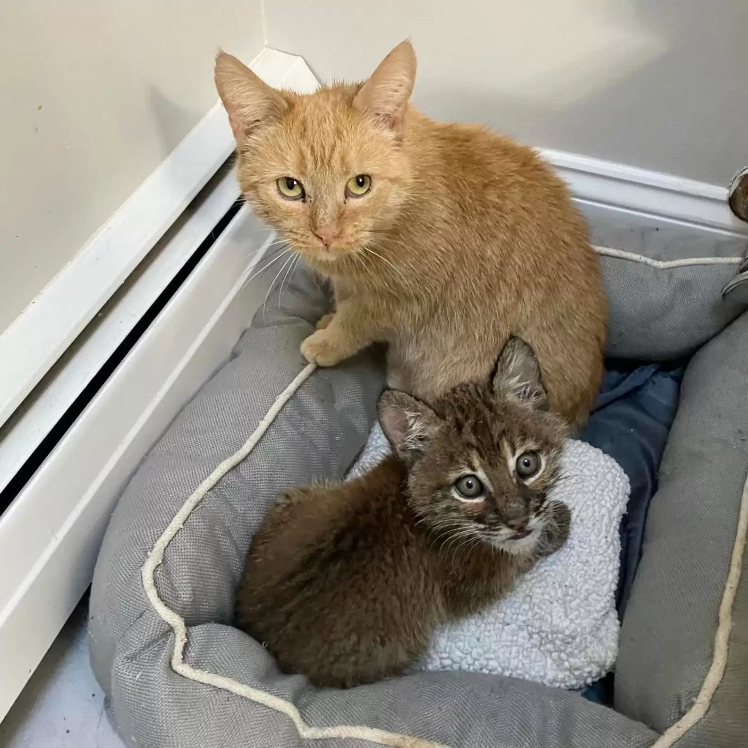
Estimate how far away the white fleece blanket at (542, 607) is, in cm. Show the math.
Edge pixels: (588, 443), (432, 671)
Actual span ~ 16.7 cm
Span in the image = sqrt((588 - 432)**2 + (671 - 443)**2) = 276 px
Focal length ~ 760 px
Distance = focal length * actual span / span in the image = 760 * 16.7 / 276 = 46.0 cm
